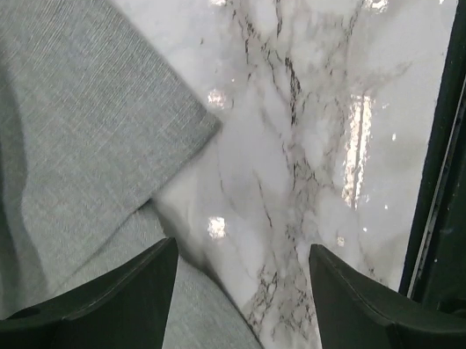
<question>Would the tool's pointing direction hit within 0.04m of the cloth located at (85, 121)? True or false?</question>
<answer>False</answer>
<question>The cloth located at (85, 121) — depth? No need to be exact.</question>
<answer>0.18m</answer>
